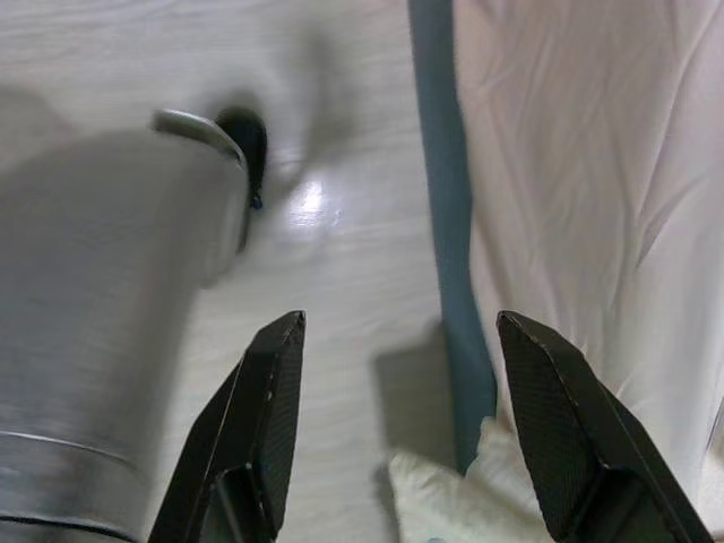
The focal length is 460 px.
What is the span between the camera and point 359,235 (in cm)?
63.6

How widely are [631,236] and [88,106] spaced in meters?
0.577

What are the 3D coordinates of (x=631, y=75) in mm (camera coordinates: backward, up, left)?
(-255, 104, -146)

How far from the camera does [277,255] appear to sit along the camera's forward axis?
629mm

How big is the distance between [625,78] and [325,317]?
486 millimetres

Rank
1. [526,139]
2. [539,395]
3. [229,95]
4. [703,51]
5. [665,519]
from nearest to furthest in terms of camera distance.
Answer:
1. [665,519]
2. [539,395]
3. [703,51]
4. [526,139]
5. [229,95]

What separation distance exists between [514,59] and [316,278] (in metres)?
0.384

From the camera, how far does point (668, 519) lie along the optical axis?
6.3 cm

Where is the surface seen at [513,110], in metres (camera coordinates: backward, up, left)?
(-0.374, 0.125, -0.119)

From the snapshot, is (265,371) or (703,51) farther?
(703,51)

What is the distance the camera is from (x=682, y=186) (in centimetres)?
23.5

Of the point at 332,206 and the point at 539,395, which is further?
the point at 332,206

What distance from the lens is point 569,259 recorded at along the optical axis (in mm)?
331

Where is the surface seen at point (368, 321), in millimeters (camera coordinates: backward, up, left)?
(-674, -84, -4)

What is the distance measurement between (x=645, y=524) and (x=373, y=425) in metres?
0.707

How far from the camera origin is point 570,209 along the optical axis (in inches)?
12.68

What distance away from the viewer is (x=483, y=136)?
425 mm

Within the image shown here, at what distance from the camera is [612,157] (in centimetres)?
27.7

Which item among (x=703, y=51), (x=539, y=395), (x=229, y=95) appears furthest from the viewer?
(x=229, y=95)

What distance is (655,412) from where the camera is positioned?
0.897ft

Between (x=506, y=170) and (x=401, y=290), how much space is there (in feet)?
0.989

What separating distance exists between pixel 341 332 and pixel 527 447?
0.587 metres

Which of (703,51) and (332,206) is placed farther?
(332,206)
